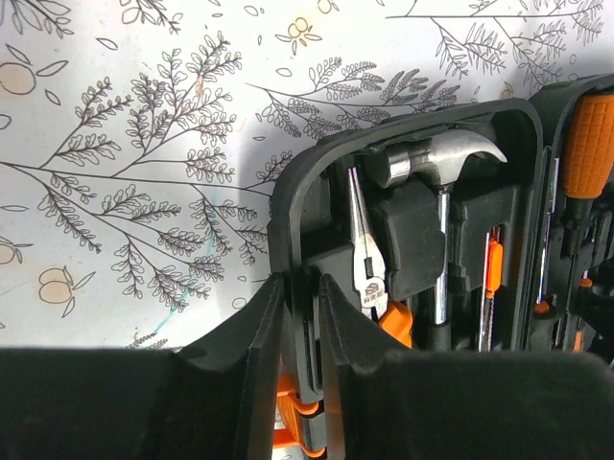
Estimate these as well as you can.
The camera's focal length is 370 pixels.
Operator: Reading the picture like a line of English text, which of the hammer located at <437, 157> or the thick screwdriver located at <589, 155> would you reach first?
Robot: the hammer
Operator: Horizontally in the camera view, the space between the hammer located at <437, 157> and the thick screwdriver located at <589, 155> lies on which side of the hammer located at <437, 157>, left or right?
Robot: right
